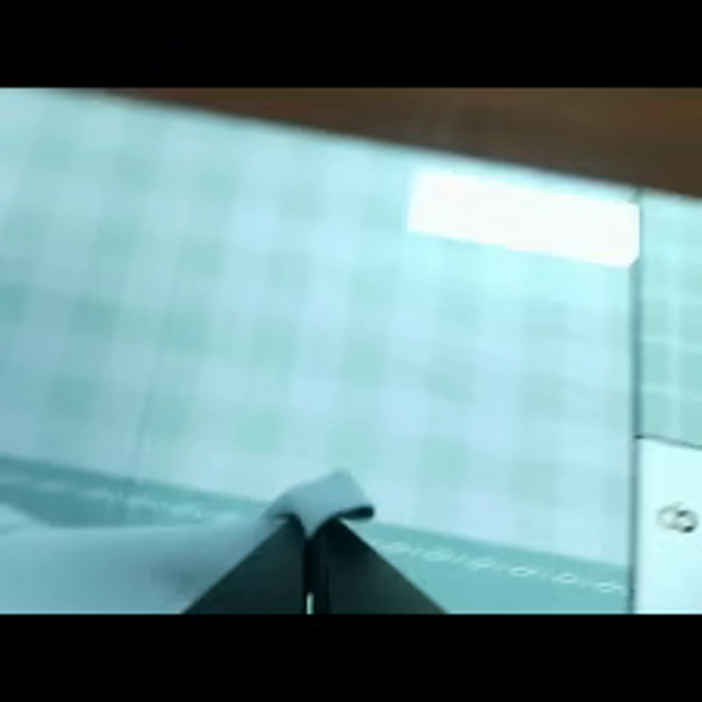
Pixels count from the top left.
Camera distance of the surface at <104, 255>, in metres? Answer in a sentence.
Seen from the camera, the surface at <104, 255> lies at a depth of 0.66 metres.
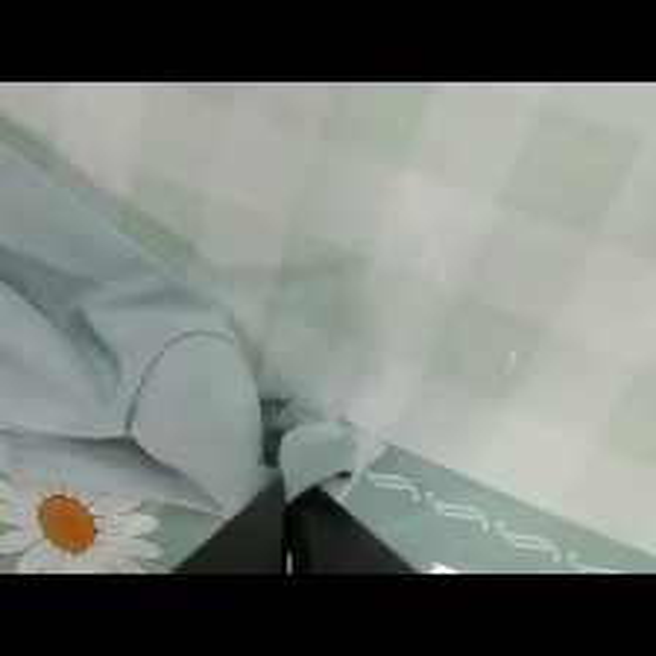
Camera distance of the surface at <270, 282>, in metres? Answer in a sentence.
Seen from the camera, the surface at <270, 282> lies at a depth of 0.31 metres.
